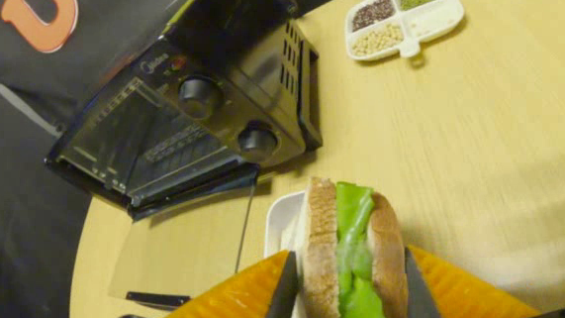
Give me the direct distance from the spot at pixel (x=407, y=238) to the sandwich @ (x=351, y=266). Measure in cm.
11.7 centimeters
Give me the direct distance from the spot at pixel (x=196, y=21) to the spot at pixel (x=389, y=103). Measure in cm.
20.5 centimeters
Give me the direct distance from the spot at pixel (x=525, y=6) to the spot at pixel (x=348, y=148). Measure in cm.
27.2 centimeters
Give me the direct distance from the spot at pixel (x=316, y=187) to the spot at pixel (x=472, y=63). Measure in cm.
22.6 centimeters
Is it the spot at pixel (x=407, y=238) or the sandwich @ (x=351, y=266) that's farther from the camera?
the spot at pixel (x=407, y=238)
